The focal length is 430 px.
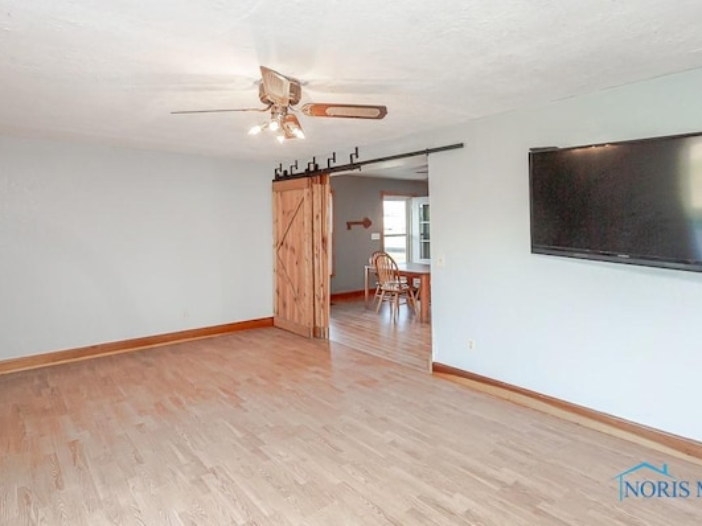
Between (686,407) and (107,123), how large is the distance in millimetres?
4757

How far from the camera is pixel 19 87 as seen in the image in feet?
8.89

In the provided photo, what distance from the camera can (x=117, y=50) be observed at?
2.18 meters

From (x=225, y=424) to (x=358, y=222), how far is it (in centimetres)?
591

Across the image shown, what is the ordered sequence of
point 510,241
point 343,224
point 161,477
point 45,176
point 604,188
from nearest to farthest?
point 161,477
point 604,188
point 510,241
point 45,176
point 343,224

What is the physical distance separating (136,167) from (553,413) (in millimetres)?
4910

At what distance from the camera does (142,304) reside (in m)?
5.04

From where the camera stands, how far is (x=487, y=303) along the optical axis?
374cm

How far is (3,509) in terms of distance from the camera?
2.11 meters

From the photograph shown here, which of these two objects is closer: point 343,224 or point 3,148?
point 3,148

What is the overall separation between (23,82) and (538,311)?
12.8ft

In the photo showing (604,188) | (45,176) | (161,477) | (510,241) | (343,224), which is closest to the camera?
(161,477)

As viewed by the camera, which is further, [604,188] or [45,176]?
[45,176]

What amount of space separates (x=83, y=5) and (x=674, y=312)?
356 centimetres

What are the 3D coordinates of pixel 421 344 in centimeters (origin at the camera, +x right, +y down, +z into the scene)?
(83, 97, 515)

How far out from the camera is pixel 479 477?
243 cm

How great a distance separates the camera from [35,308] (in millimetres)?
4333

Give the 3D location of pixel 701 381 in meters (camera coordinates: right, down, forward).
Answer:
(2.11, 0.71, 2.66)

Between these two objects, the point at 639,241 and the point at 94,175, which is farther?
the point at 94,175

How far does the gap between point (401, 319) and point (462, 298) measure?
2.76 metres

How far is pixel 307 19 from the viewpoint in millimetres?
1891

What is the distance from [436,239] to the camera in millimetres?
4099

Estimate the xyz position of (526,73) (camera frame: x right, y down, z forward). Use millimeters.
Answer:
(1058, -1145, 2626)
